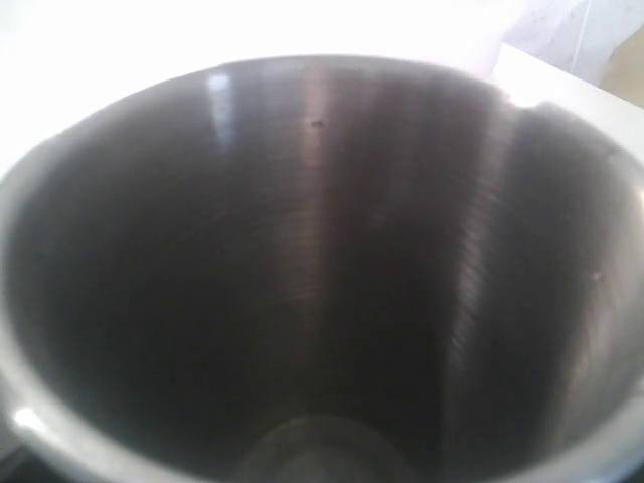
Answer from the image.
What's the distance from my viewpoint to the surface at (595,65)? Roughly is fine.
19 in.
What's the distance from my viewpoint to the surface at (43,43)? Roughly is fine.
19 in.
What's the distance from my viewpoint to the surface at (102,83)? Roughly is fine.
18 in.
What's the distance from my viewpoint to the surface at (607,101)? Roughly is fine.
16 in.
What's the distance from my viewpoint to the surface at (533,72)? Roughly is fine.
18 in.
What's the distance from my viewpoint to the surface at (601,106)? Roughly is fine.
16 in.
